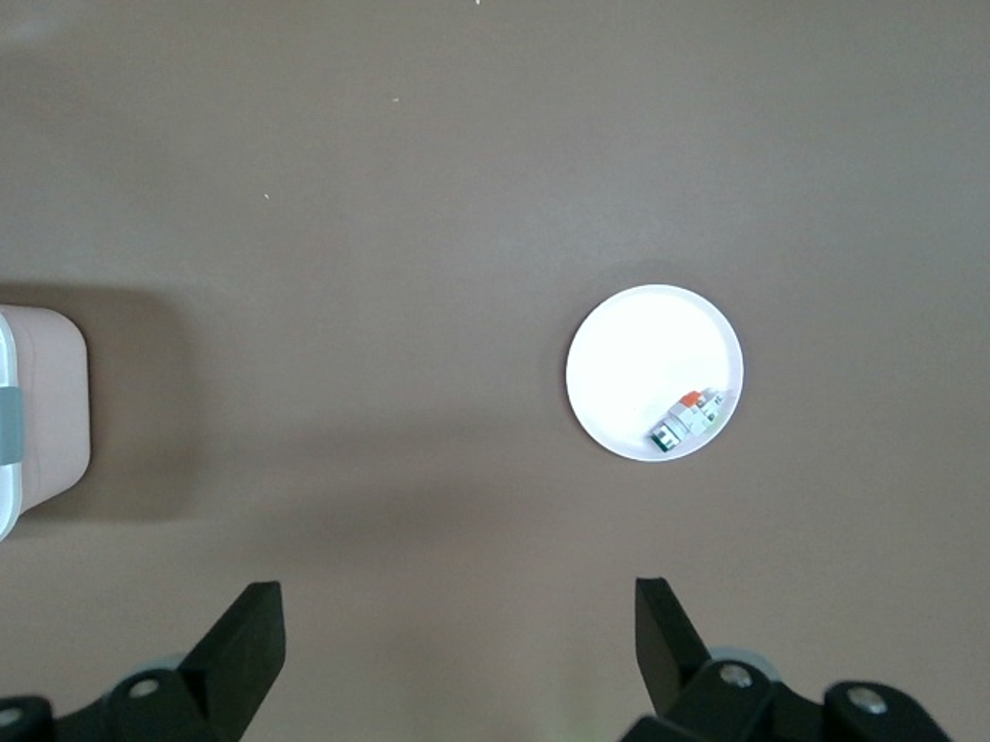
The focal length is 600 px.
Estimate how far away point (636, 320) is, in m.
0.628
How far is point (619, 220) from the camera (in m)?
0.624
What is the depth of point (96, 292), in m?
0.633
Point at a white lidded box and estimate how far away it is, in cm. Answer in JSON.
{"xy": [40, 418], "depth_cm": 54.4}
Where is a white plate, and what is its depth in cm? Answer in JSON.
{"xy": [633, 365], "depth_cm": 63.4}
